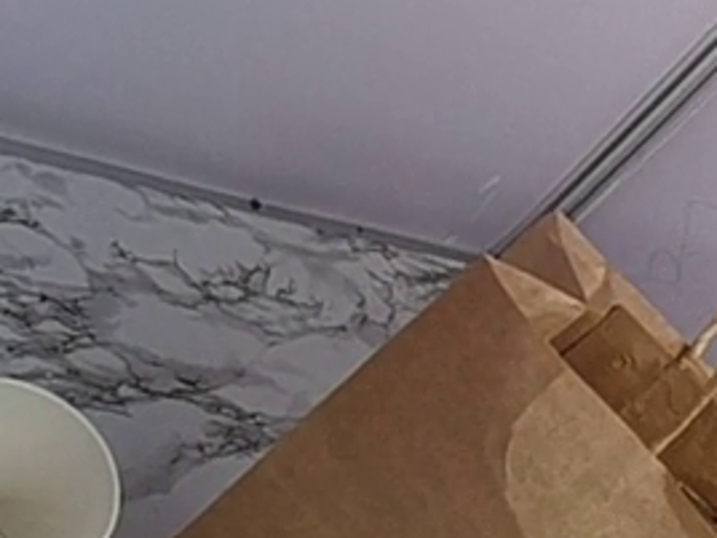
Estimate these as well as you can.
I'm wondering how far the surface at 319,459 is from the surface at 485,132.
1: 15.6 centimetres
2: 8.0 centimetres
3: 30.3 centimetres
4: 59.0 centimetres
Answer: 4
How far does the surface at 132,22 sit from the surface at 169,68?
1: 5.7 centimetres
2: 2.2 centimetres
3: 3.5 centimetres
4: 1.4 centimetres
Answer: 1
farther from camera: the surface at 169,68 than the surface at 485,132?
1: No
2: Yes
Answer: 1
In the actual world, the surface at 309,402 is how far from the surface at 255,156?
1: 23.8 centimetres
2: 16.2 centimetres
Answer: 1
